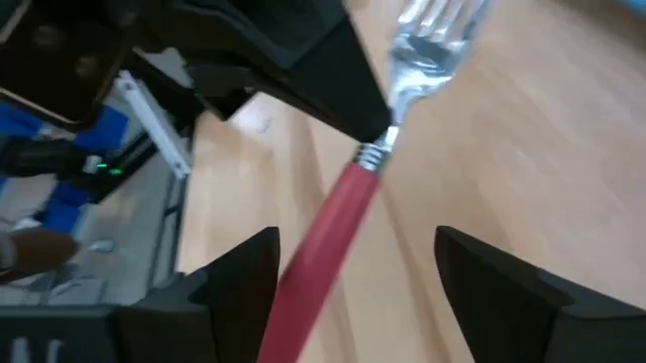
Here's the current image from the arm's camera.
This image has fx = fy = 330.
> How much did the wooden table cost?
The photo can't show what the table cost, so I can't tell.
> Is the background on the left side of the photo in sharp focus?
No, the background on the left is blurry.
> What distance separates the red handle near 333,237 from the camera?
About 10.6 centimetres.
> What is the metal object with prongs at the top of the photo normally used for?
Eating food
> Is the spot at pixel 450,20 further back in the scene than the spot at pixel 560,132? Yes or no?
No.
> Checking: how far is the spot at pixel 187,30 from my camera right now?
About 10.2 centimetres.
